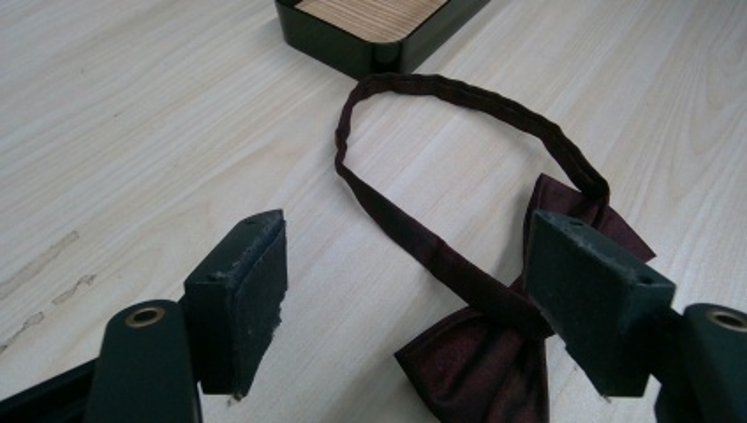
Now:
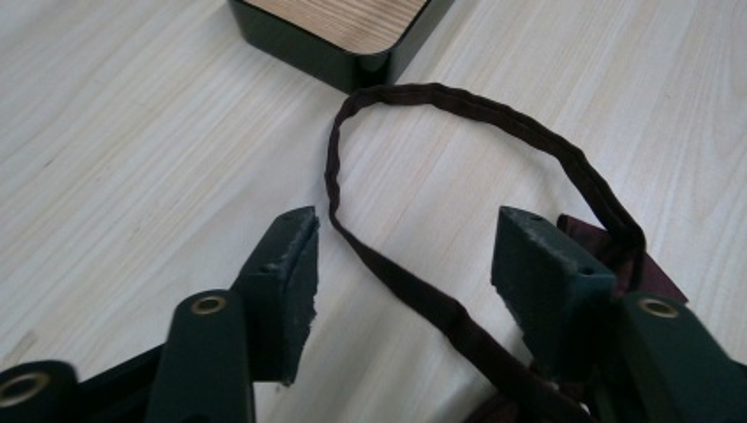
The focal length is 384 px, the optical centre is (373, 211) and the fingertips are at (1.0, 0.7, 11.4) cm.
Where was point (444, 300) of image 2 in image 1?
[426, 234]
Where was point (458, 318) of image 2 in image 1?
[438, 247]
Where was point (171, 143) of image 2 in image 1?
[215, 108]
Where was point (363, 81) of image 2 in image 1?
[377, 71]
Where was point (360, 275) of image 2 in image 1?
[355, 216]
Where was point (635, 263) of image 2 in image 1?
[599, 208]
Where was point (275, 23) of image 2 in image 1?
[310, 23]
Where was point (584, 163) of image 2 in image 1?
[560, 135]
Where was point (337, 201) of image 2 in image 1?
[344, 155]
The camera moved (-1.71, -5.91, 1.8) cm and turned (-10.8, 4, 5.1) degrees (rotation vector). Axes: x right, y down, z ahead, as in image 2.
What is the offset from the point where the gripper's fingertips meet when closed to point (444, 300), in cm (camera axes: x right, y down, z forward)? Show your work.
In image 1: (426, 234)
Lens distortion: small
With the camera's turn undone = (426, 234) rotated by (10.8, -4, -5.1) degrees = (398, 158)
Shift in y = 158 - 300 = -142 px
Pixels from centre = 158 - 211 = -53 px
Depth = (focal length · move down - pixels from centre · move ahead) / shift = (384 · (-5.91) - (-53) · 1.8) / (-142) = (-2269.44 - (-95.4)) / (-142) = -2174.04 / (-142) = 15.3 cm
Right of the camera = (x - centre x) · depth / focal length = (444 - 373) · 15.3 / 384 = 2.8 cm
Down from the camera = (y - centre y) · depth / focal length = (300 - 211) · 15.3 / 384 = 3.5 cm
Offset = (right, down, depth) - fingertips = (2.8, 3.5, 15.3) - (1.0, 0.7, 11.4) = (1.8, 2.8, 3.9) cm
Between the fingers? no
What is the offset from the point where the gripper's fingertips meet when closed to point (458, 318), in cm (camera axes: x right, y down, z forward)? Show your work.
In image 1: (438, 247)
Lens distortion: small
With the camera's turn undone = (438, 247) rotated by (10.8, -4, -5.1) degrees = (410, 170)
Shift in y = 170 - 318 = -148 px
Pixels from centre = 170 - 211 = -41 px
Depth = (focal length · move down - pixels from centre · move ahead) / shift = (384 · (-5.91) - (-41) · 1.8) / (-148) = (-2269.44 - (-73.8)) / (-148) = -2195.64 / (-148) = 14.8 cm
Right of the camera = (x - centre x) · depth / focal length = (458 - 373) · 14.8 / 384 = 3.3 cm
Down from the camera = (y - centre y) · depth / focal length = (318 - 211) · 14.8 / 384 = 4.1 cm
Offset = (right, down, depth) - fingertips = (3.3, 4.1, 14.8) - (1.0, 0.7, 11.4) = (2.3, 3.4, 3.4) cm
Between the fingers? no
